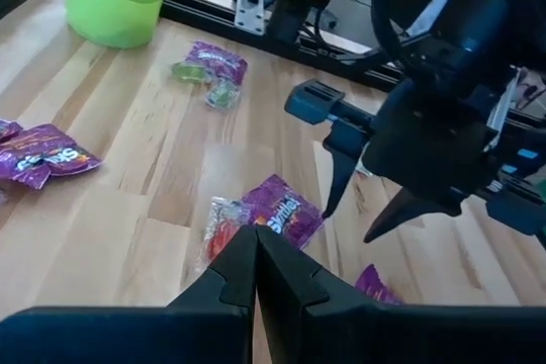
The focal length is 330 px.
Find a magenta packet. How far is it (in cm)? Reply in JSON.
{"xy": [370, 284], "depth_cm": 29.0}
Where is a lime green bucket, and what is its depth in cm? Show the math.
Position in the image: (114, 23)
Endpoints: (71, 24), (156, 24)
Size in pixels = 156 - 71 = 85 px
Real size ≈ 10.6 cm
Depth = focal length × real size / size in pixels = 330 × 10.6 / 85 = 41.2 cm
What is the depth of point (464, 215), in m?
0.405
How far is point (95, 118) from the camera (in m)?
0.332
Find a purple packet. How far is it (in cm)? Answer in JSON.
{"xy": [41, 155], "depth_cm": 27.8}
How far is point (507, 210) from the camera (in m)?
0.203
